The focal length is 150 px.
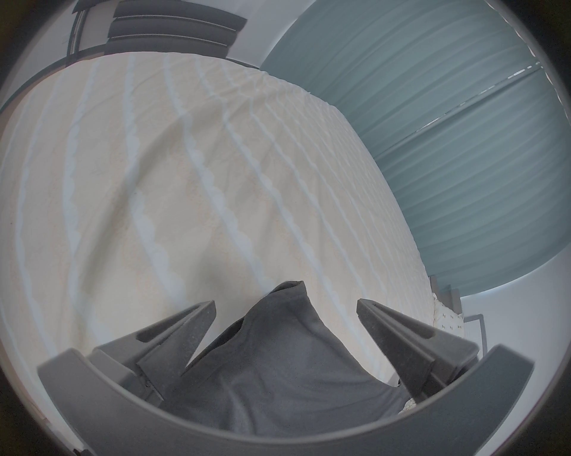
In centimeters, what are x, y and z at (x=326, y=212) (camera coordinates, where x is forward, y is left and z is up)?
(27.5, -7.5, 2.9)

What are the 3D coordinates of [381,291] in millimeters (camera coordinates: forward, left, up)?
(312, -228, -149)

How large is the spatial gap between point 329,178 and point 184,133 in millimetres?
291

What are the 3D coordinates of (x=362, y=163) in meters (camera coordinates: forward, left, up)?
(0.612, -0.345, 0.290)

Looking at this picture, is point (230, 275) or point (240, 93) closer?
point (230, 275)

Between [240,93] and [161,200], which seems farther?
[240,93]

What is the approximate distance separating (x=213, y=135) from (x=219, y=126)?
0.027 m

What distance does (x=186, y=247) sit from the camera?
0.125m

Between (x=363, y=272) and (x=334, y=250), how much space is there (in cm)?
10.2

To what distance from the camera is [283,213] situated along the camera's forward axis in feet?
0.689

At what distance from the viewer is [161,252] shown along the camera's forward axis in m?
0.110

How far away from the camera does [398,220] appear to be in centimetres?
69.5

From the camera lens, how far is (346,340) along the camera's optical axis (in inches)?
7.76

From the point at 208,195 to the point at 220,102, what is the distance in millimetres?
193

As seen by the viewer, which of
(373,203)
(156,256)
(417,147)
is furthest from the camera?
(417,147)

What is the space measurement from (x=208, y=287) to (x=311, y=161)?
29.9 cm

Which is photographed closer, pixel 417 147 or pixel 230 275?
pixel 230 275

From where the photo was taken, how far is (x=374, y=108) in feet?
3.076

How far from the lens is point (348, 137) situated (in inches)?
25.97

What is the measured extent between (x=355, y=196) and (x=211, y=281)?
0.402 meters

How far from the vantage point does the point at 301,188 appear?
255 millimetres

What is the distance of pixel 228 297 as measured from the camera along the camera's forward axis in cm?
13.2

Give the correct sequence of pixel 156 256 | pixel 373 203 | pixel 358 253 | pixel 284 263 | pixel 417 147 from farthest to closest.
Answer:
pixel 417 147 > pixel 373 203 > pixel 358 253 > pixel 284 263 > pixel 156 256
